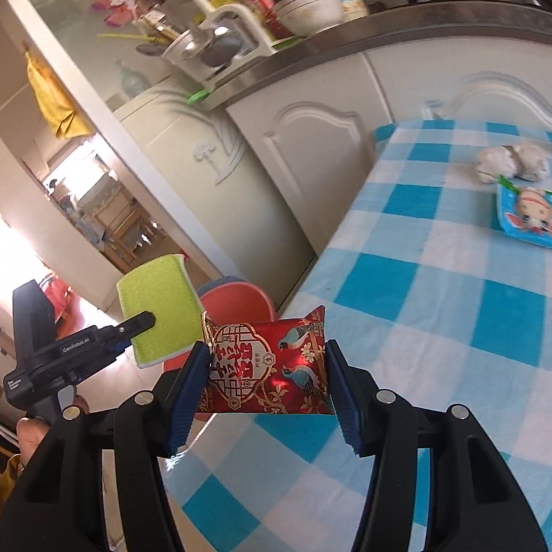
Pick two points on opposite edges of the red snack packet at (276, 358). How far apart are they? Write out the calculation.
Real size ~ 5.0 cm
Opposite edges: (212, 358), (323, 359)
Apparent size = sqrt((323 - 212)**2 + (359 - 358)**2) = 111 px
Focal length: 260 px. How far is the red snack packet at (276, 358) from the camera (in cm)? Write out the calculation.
Depth = focal length * real size / apparent size = 260 * 5.0 / 111 = 11.7 cm
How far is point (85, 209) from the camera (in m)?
1.835
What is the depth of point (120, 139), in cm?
46.9
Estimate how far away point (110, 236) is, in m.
2.163
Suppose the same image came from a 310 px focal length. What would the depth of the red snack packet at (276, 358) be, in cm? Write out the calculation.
Depth = focal length * real size / apparent size = 310 * 5.0 / 111 = 14.0 cm
